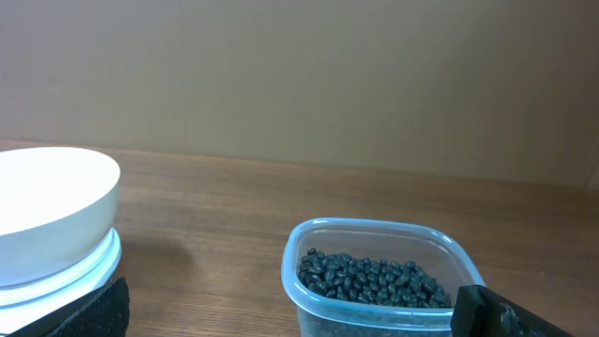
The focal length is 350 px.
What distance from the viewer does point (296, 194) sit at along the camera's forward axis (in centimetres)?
52.6

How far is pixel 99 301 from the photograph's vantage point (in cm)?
8.0

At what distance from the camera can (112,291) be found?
8.5 cm

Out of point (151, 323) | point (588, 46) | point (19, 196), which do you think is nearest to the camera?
point (151, 323)

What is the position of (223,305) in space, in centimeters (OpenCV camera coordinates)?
(-7.2, 13.0, 32.4)

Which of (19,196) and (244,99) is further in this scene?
(244,99)

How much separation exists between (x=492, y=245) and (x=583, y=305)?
10.7cm

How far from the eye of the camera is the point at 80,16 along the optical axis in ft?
1.81

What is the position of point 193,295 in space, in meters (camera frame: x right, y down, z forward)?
(-0.103, 0.124, 0.332)

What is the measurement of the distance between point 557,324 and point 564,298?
47 millimetres

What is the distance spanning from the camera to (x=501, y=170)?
2.043 feet

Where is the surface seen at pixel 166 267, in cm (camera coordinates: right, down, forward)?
(-14.1, 10.5, 36.4)

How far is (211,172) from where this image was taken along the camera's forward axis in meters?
0.57

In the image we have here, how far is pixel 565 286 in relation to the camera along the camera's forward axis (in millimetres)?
383

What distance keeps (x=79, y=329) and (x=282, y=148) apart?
559mm

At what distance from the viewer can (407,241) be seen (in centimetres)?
33.5

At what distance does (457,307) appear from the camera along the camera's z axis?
0.330ft

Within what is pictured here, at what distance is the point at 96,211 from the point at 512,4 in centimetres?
60.7

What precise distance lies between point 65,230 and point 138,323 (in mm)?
102

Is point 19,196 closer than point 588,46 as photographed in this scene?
Yes

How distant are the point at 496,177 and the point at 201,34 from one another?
0.57 m

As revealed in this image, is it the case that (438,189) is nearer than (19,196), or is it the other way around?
(19,196)

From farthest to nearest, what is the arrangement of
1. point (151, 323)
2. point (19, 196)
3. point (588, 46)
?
point (588, 46) → point (19, 196) → point (151, 323)
